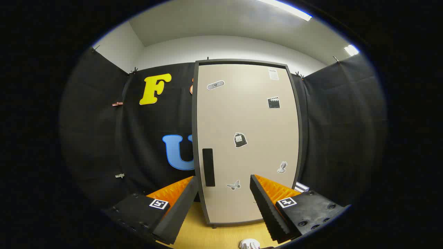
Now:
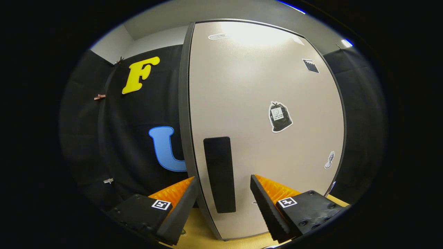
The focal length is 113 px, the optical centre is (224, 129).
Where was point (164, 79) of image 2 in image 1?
[176, 96]
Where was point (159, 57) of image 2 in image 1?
[170, 75]
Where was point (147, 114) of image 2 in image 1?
[161, 124]
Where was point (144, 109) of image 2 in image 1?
[159, 120]
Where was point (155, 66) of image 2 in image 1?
[167, 83]
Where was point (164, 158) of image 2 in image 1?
[174, 160]
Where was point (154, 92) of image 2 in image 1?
[167, 106]
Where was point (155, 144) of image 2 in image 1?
[167, 148]
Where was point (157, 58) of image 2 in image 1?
[169, 75]
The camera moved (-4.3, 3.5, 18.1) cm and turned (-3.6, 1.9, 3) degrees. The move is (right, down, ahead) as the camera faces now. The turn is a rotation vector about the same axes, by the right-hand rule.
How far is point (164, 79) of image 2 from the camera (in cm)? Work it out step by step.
Match in image 1: (176, 96)
Lens distortion: too large to triangulate
Depth ≈ 53.8 cm
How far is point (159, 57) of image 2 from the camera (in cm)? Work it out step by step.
Match in image 1: (170, 75)
Lens distortion: too large to triangulate
Depth ≈ 51.5 cm
